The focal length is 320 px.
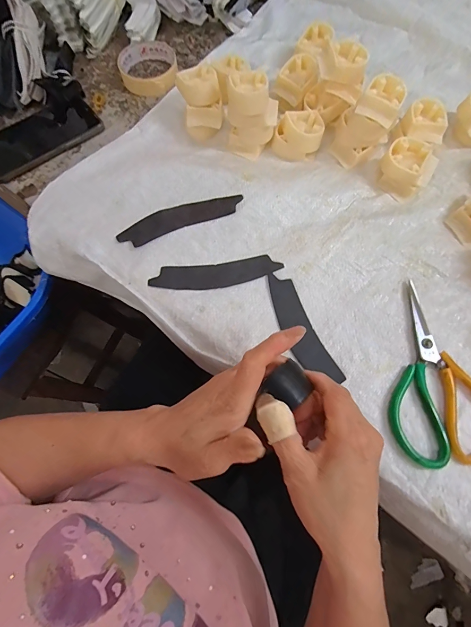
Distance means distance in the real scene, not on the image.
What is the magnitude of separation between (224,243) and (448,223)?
283 millimetres

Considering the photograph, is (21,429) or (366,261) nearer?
(21,429)

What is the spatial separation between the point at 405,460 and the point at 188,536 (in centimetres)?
21.8

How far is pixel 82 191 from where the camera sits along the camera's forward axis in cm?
41.0

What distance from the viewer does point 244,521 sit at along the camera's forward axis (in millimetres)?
356

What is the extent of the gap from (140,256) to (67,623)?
320 mm

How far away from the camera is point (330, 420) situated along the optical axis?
0.21m

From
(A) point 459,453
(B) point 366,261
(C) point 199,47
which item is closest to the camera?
(A) point 459,453

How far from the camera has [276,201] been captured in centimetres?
40.3

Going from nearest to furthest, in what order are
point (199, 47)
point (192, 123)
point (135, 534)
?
point (135, 534) → point (192, 123) → point (199, 47)

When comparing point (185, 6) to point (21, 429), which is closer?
point (21, 429)

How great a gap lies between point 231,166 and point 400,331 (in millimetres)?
298

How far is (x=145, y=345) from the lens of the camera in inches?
20.53

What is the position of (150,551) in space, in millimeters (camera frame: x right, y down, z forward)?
(-68, 191, 252)

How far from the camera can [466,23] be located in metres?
0.52

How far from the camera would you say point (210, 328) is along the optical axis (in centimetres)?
36.1

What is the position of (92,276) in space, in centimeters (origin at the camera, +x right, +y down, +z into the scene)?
(-18.4, -4.7, 41.5)

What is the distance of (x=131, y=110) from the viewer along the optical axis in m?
0.48

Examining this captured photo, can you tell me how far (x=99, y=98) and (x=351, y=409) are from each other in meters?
0.55

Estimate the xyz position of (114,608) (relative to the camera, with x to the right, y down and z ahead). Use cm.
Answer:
(-7.3, 17.8, 18.9)

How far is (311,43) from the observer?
47.3 centimetres

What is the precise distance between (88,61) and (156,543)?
0.66m

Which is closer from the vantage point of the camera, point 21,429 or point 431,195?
point 21,429
